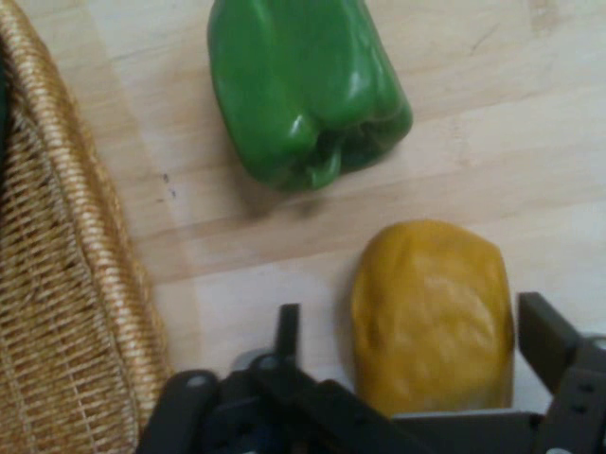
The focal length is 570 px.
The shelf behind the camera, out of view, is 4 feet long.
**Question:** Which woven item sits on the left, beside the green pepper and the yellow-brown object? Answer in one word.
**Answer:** Basket

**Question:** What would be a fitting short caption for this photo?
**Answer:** Robot gripper reaching for produce

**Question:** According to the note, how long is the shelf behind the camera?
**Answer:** The shelf is 4 feet long.

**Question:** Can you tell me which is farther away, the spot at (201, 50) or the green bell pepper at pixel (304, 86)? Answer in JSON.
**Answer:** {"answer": "spot at (201, 50)"}

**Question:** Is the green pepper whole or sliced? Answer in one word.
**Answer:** Whole

